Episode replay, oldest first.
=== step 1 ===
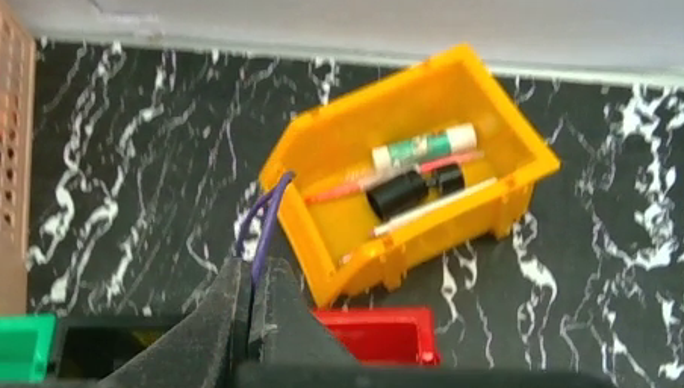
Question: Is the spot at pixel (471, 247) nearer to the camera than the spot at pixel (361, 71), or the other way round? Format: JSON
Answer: {"estimate": "spot at pixel (471, 247)"}

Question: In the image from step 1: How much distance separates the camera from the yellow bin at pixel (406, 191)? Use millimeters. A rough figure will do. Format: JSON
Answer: {"estimate_mm": 493}

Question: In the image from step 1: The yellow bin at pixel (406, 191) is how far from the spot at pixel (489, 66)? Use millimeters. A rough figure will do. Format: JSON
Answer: {"estimate_mm": 155}

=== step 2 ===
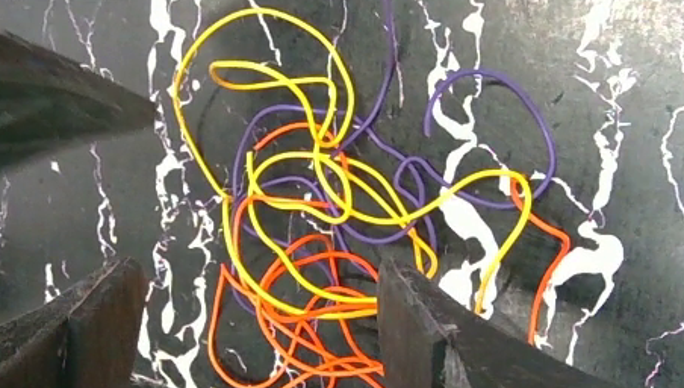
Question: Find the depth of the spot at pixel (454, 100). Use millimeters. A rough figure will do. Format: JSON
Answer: {"estimate_mm": 244}

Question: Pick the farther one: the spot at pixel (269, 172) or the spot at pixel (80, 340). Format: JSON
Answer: {"estimate": "spot at pixel (269, 172)"}

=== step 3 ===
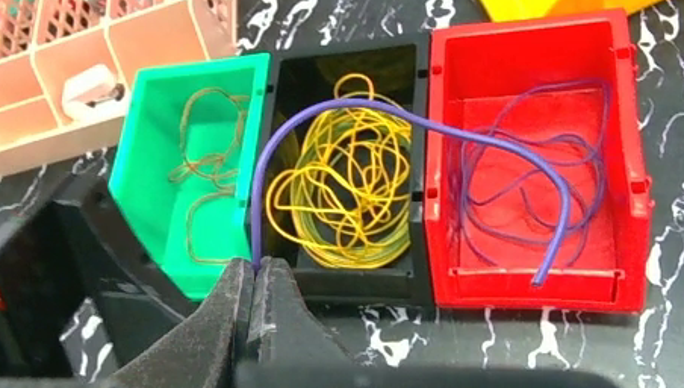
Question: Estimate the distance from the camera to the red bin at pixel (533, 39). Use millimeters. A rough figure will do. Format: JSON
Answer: {"estimate_mm": 441}

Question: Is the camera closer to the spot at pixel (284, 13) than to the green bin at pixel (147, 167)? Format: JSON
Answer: {"estimate": false}

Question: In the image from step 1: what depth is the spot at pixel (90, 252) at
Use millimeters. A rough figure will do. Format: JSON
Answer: {"estimate_mm": 526}

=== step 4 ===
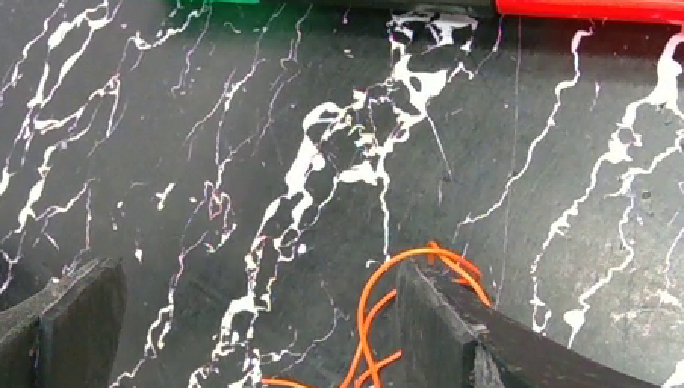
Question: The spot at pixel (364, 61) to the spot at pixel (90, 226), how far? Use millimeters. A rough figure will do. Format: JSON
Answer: {"estimate_mm": 182}

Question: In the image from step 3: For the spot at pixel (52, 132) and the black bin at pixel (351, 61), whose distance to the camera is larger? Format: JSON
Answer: {"estimate": "spot at pixel (52, 132)"}

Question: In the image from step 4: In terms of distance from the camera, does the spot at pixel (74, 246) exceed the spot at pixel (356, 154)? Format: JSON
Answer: {"estimate": true}

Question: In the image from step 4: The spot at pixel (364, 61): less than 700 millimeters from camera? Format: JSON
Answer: {"estimate": true}

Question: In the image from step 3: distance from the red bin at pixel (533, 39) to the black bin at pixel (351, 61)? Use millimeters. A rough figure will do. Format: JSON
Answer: {"estimate_mm": 124}

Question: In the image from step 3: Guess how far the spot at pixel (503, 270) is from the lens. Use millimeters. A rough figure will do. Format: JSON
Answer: {"estimate_mm": 407}

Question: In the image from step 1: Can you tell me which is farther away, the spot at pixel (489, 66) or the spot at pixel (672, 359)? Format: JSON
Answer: {"estimate": "spot at pixel (489, 66)"}

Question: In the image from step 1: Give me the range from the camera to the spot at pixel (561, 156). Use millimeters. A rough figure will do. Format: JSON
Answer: {"estimate_mm": 523}

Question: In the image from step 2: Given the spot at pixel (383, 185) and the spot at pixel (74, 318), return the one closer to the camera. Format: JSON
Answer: {"estimate": "spot at pixel (74, 318)"}

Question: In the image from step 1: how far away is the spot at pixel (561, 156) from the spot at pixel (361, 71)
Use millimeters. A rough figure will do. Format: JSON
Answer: {"estimate_mm": 183}

